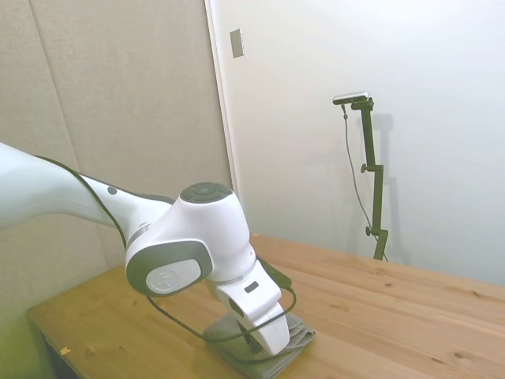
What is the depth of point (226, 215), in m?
0.41
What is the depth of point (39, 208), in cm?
38.3
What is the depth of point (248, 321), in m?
0.48
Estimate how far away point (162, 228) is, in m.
0.41
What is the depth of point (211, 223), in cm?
40.8
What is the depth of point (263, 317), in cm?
43.9
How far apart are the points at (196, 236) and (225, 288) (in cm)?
9.8
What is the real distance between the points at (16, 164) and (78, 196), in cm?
11.1
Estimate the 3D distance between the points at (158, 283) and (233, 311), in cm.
17.7
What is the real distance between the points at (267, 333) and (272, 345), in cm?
2.5
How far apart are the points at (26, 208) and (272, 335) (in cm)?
35.2
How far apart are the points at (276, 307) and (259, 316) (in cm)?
2.8
